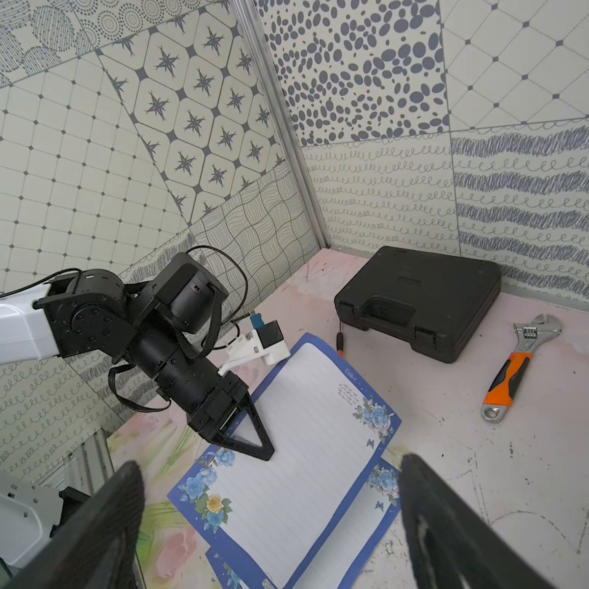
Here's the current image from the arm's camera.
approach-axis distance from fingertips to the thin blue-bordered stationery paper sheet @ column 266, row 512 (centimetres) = 16.1
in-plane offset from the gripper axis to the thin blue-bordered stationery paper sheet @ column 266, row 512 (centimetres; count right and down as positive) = [-0.2, 28.2]
